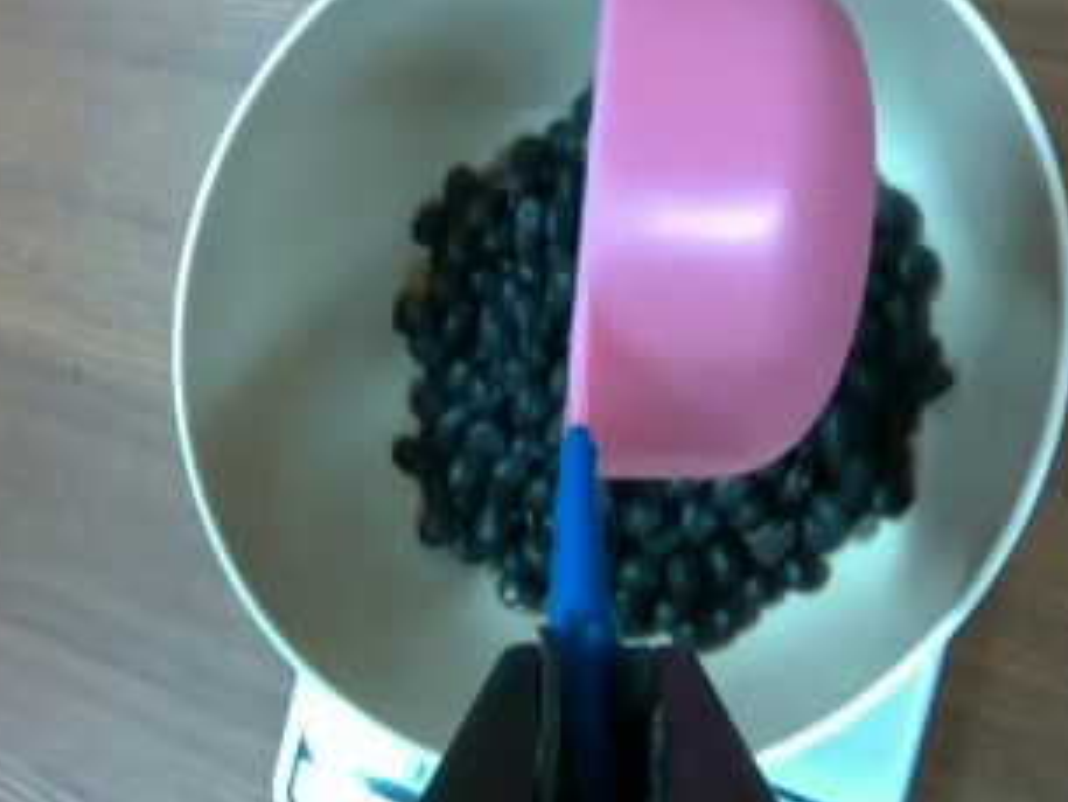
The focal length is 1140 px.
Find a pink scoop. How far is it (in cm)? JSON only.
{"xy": [730, 152], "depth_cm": 12.6}
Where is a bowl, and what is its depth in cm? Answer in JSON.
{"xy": [432, 61], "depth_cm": 25.3}
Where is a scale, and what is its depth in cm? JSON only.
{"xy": [348, 772], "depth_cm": 28.9}
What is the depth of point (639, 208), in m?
0.125
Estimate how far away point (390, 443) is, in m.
0.263
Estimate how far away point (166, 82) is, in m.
0.374
